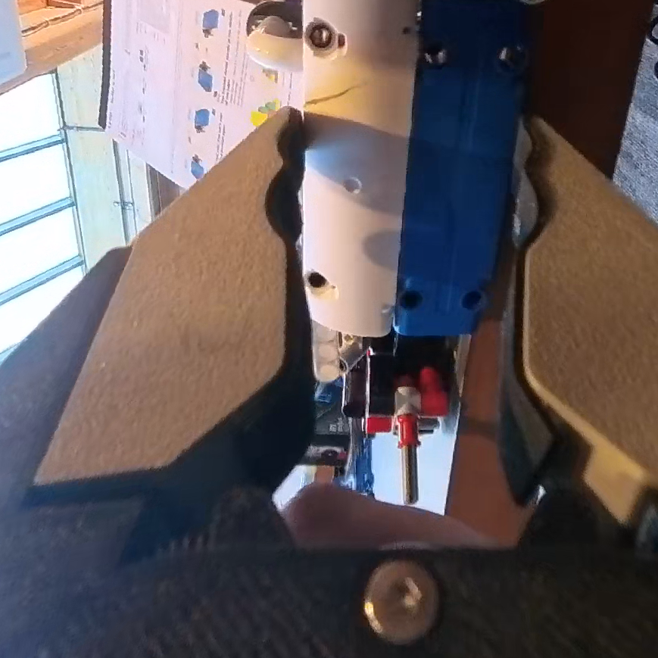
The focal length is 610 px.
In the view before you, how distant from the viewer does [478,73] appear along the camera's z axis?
11.6cm

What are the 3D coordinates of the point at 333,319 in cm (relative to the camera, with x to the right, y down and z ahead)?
(0.3, -0.4, 16.1)

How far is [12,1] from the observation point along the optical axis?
3253 millimetres

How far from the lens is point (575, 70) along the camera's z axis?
0.427 feet

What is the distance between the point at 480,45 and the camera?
11.2 centimetres

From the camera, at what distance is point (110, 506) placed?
2.77 inches

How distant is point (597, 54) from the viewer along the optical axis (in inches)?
5.03

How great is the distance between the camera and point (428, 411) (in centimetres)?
19.1

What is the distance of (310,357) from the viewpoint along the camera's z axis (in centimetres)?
8.6

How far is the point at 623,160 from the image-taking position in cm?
142.2
